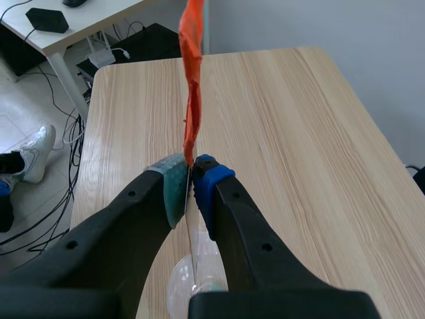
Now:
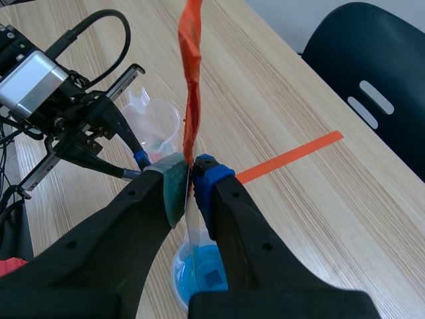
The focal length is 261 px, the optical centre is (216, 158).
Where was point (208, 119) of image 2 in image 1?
hidden
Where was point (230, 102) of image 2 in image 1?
[315, 243]
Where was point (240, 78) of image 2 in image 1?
[334, 208]
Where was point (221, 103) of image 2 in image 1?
[304, 241]
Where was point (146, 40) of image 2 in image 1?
[231, 129]
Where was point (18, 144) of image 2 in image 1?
hidden
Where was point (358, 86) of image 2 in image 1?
out of view
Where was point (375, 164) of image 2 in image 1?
out of view
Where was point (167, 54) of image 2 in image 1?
[251, 152]
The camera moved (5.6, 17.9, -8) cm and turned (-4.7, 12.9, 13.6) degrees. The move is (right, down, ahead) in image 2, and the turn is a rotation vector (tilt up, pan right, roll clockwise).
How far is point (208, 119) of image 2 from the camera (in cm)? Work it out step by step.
In image 1: hidden, so can't triangulate
Depth by eye ~ 49.3 cm
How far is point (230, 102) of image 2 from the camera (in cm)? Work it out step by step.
In image 1: (315, 243)
Lens distortion: small
Without the rotation = (315, 243) rotated by (4.7, -12.9, -13.6) degrees = (264, 199)
Shift in y = 199 - 102 = 97 px
Pixels from centre = 199 - 158 = 41 px
Depth = (focal length * move down - pixels from centre * move ahead) / shift = (261 * 17.9 - 41 * (-8)) / 97 = (4671.9 - (-328)) / 97 = 4999.9 / 97 = 51.5 cm
